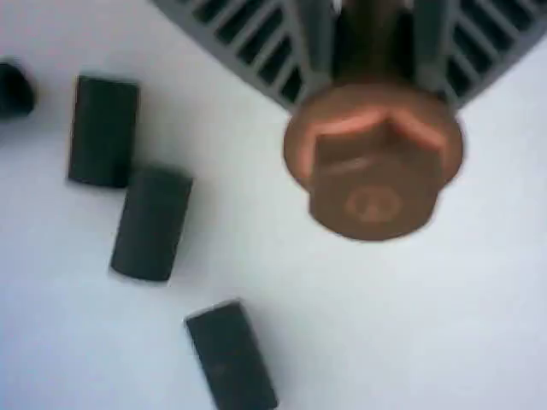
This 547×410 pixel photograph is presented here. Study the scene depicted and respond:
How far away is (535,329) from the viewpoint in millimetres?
278

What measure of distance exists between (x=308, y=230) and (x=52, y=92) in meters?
0.16

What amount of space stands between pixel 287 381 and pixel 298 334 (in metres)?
0.03

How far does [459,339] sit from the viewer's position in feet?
0.87

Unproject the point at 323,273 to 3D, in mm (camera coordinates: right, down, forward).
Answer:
(37, 46, 244)

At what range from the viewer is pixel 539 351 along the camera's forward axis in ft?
0.92

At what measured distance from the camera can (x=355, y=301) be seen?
24.9 centimetres

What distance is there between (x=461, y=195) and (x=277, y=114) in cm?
13.8

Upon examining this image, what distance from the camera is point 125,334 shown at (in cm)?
21.9

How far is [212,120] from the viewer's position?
22.9cm

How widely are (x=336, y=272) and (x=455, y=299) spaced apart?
3.45 inches

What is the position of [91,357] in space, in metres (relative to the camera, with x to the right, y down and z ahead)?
(-0.096, 0.087, 0.216)

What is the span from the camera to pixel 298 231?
9.46 inches

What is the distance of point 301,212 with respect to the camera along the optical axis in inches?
9.47

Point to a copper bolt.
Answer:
[375,163]
